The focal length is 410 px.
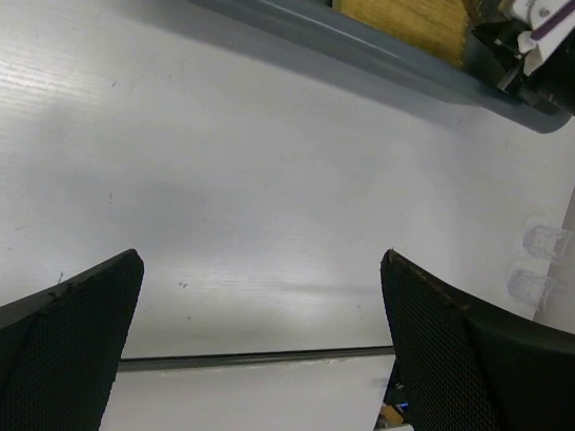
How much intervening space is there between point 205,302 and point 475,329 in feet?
1.329

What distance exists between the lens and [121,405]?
0.430 meters

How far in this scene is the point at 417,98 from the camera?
54.0 centimetres

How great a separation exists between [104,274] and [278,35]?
1.208ft

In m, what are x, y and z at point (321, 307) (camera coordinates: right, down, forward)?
(0.043, 0.119, 0.540)

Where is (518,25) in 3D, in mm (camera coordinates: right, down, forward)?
(168, -138, 300)

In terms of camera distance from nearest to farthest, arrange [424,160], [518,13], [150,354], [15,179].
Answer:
[518,13] → [15,179] → [150,354] → [424,160]

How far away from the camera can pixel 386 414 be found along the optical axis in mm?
650

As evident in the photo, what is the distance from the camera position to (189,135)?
406mm

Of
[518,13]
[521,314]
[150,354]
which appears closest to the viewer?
[518,13]

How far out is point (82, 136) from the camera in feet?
1.179

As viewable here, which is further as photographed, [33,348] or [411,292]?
[411,292]

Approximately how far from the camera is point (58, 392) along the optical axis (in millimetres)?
90

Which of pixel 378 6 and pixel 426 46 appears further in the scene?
pixel 426 46

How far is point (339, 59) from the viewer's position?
1.460 ft

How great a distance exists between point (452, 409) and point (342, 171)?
43.0 cm

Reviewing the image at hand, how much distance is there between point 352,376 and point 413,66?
431 millimetres

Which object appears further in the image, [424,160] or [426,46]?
[424,160]

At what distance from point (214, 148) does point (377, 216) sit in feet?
0.800

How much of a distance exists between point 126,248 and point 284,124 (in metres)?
0.210

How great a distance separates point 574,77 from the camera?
1.080 ft

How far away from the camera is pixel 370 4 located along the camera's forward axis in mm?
456

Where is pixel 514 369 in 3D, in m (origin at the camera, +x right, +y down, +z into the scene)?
(0.035, 0.024, 0.065)
